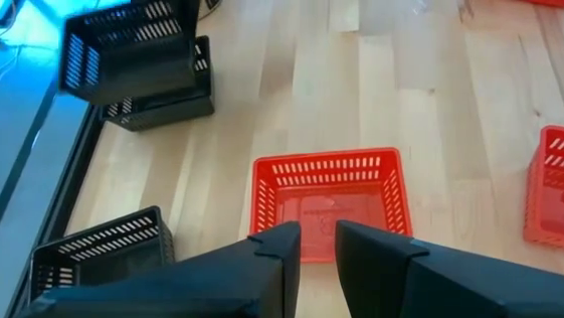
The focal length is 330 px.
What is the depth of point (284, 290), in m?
0.065
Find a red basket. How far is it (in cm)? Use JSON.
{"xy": [316, 189], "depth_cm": 38.6}
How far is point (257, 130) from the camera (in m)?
0.438
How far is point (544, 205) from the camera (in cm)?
33.5
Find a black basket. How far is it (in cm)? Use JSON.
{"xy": [121, 248], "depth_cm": 39.2}
